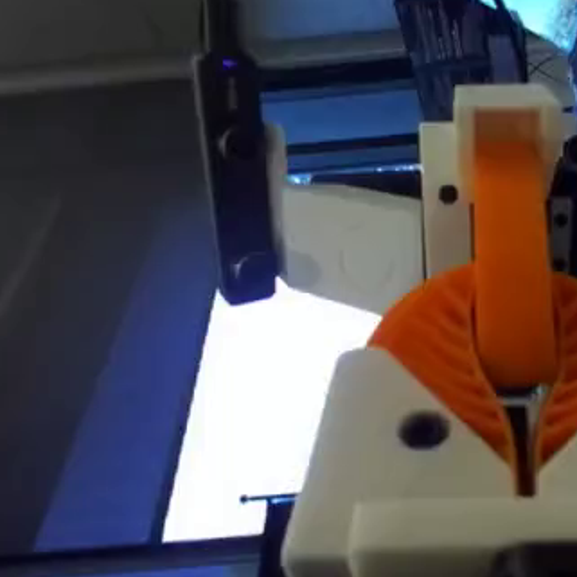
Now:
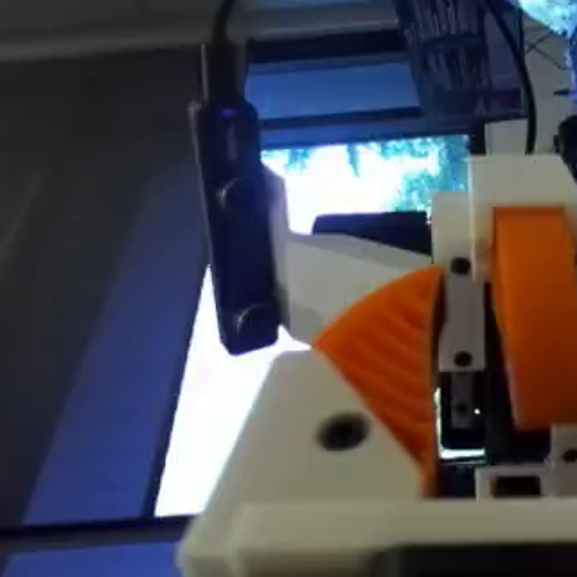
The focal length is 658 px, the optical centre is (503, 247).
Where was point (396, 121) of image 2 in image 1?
[400, 147]
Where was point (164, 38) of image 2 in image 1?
[177, 68]
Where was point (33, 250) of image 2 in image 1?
[44, 274]
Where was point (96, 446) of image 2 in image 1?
[101, 469]
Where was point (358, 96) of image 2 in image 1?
[366, 122]
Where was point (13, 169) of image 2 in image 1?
[27, 196]
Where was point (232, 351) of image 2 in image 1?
[232, 302]
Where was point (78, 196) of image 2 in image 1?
[89, 221]
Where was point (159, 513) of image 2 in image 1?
[166, 538]
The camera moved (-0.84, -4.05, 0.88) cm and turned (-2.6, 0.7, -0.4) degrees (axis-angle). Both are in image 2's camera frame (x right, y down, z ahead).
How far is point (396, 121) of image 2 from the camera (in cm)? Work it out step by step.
In image 1: (400, 147)
Lens distortion: small
Without the rotation = (400, 147) rotated by (2.6, -0.7, 0.4) degrees = (392, 115)
Disparity in y = 115 - 121 = -6 px, too small to triangulate
Depth by eye ≈ 368.3 cm
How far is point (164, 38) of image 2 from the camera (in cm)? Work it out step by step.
In image 1: (177, 68)
Lens distortion: small
Without the rotation = (177, 68) rotated by (2.6, -0.7, 0.4) degrees = (164, 32)
Disparity in y = 32 - 38 = -6 px, too small to triangulate
Depth by eye ≈ 372.0 cm
